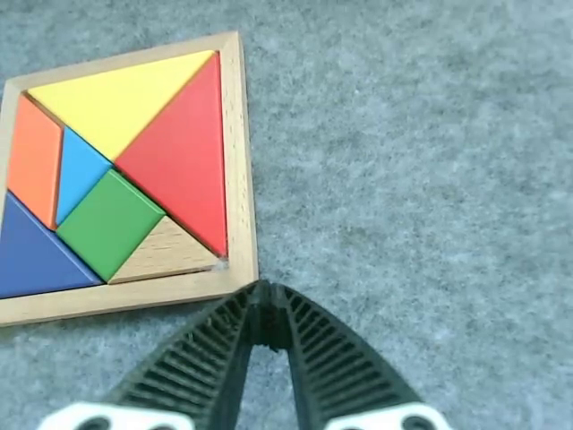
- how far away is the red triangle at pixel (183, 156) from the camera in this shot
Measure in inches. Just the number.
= 6.4
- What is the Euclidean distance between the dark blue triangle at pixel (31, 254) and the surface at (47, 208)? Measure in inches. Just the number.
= 0.8
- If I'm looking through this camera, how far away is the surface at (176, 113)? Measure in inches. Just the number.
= 6.7
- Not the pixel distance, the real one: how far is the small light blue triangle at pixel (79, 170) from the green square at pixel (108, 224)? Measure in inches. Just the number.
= 1.2
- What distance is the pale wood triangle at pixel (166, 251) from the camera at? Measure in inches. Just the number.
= 6.0
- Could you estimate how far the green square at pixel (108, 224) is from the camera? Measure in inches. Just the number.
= 6.3
